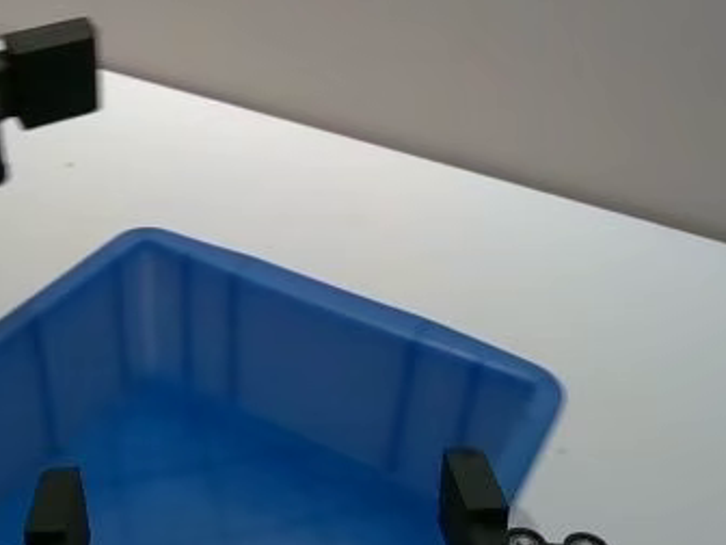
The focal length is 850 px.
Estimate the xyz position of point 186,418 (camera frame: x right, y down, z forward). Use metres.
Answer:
(-0.073, 0.060, 0.346)

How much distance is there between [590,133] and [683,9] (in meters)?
0.083

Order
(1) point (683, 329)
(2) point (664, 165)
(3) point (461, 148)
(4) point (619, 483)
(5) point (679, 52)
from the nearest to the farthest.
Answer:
1. (4) point (619, 483)
2. (1) point (683, 329)
3. (5) point (679, 52)
4. (2) point (664, 165)
5. (3) point (461, 148)

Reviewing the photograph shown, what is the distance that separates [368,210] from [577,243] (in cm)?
11.8

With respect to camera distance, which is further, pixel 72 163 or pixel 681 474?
pixel 72 163

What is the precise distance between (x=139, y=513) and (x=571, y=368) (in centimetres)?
21.0

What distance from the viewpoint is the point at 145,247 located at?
333 mm

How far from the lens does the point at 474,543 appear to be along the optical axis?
0.160 m

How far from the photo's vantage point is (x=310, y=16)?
558 mm

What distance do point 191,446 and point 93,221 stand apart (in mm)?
188

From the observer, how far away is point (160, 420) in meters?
0.343

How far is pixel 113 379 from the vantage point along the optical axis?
1.127 ft

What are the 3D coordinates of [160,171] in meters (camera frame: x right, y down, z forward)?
(-0.126, -0.063, 0.517)

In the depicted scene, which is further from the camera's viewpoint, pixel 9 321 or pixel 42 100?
pixel 9 321

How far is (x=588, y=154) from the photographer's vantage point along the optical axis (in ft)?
1.739

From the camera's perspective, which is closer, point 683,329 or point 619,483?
point 619,483

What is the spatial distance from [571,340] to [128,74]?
39.4 cm

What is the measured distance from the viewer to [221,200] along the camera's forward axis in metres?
0.498

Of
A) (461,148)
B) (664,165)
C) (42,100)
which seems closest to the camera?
(42,100)

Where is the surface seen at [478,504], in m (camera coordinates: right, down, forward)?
(0.021, 0.043, 0.164)

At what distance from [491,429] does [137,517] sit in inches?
5.13

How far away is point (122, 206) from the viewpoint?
0.484 metres

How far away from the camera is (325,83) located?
57.7 centimetres
